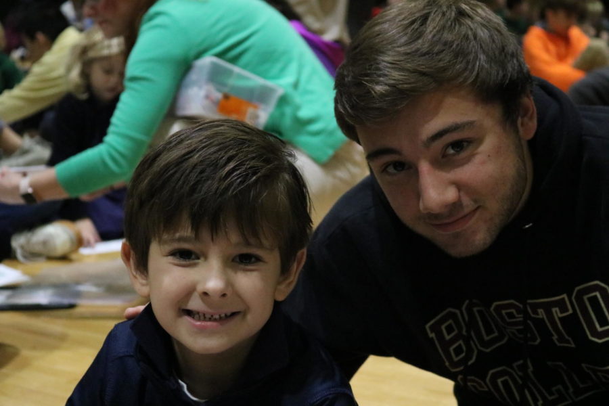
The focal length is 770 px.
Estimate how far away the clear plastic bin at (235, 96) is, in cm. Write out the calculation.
Endpoints: (181, 81), (268, 118)
Real size ≈ 26.1 cm
Size in pixels = √((268 - 181)² + (118 - 81)²) = 95 px
Distance from the camera = focal length · real size / size in pixels = 770 · 26.1 / 95 = 211.5 cm
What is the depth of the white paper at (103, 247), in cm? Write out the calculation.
Endpoints: (78, 250), (121, 245)
Real size ≈ 17.4 cm
Size in pixels = √((121 - 78)² + (250 - 245)²) = 43 px
Distance from the camera = focal length · real size / size in pixels = 770 · 17.4 / 43 = 311.6 cm
